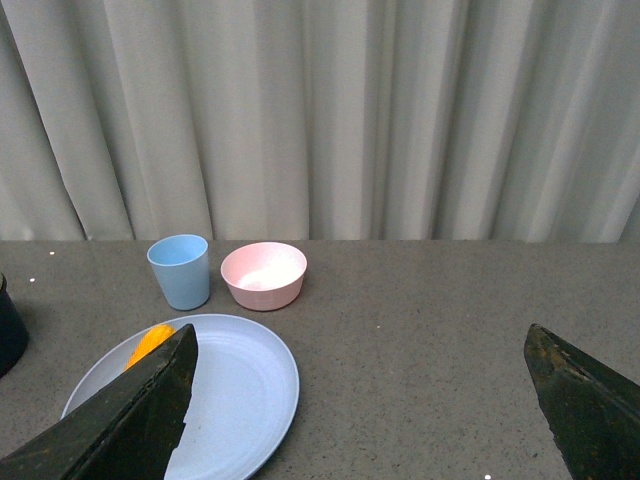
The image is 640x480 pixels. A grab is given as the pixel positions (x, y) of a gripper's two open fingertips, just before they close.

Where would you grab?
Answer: [[280, 279], [318, 276]]

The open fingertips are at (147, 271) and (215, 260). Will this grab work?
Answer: Yes

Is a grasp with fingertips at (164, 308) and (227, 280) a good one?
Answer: No

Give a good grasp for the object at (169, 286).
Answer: [[147, 274], [214, 260]]

